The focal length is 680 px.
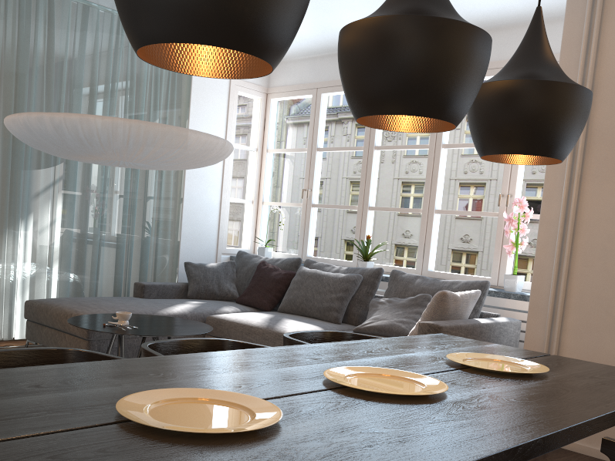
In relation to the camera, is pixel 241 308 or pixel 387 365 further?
pixel 241 308

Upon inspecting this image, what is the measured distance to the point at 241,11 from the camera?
1.26 metres

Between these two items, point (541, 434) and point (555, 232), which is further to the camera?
point (555, 232)

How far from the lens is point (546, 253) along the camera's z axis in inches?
158

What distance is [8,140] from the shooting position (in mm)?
5220

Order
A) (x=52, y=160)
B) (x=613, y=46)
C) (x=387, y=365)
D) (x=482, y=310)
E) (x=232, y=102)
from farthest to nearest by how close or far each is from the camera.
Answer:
1. (x=232, y=102)
2. (x=52, y=160)
3. (x=482, y=310)
4. (x=613, y=46)
5. (x=387, y=365)

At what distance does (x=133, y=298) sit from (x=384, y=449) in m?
4.53

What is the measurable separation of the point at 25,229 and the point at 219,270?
65.3 inches

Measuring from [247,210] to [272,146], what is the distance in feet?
14.4

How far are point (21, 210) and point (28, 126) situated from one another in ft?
4.77

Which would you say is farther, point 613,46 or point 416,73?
point 613,46

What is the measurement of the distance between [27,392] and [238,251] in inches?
194

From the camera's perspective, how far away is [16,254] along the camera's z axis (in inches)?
208

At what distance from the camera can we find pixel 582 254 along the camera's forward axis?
3.87 metres

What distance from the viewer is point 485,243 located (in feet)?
202

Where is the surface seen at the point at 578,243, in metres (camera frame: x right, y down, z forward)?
(1.53, 0.08, 3.89)

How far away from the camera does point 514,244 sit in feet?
16.6

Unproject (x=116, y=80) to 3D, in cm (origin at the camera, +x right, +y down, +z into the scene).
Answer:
(-161, -125, 586)

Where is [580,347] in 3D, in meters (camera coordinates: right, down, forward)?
(1.54, 0.66, 3.83)

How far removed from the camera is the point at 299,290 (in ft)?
18.0

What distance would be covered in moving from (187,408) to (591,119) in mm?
3212

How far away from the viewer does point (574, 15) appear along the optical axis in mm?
4031

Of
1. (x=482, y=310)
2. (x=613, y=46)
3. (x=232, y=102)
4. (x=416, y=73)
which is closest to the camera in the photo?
(x=416, y=73)
